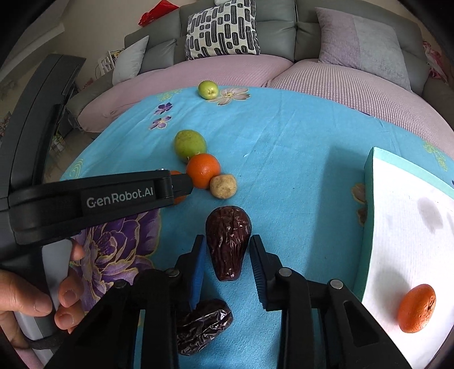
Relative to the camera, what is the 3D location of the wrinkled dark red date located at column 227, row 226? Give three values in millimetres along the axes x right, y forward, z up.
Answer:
(1, 117, -21)
